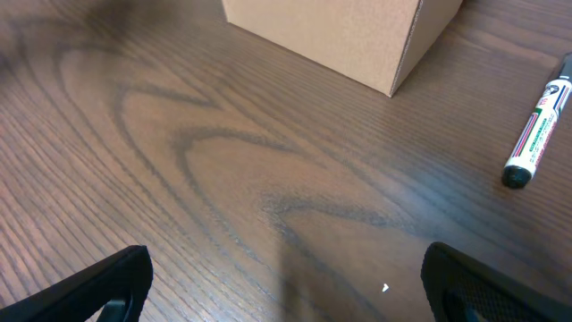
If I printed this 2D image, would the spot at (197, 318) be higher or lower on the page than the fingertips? The spot at (197, 318) is lower in the 2D image.
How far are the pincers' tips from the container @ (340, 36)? It measures 187 mm.
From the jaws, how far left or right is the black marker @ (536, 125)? About 171 mm right.
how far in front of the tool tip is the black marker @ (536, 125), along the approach Estimated 116 mm.
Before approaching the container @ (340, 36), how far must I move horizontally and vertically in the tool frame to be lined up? The gripper should go 42 mm right and 65 mm up.
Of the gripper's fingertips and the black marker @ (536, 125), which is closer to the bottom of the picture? The gripper's fingertips are closer to the bottom edge than the black marker @ (536, 125).
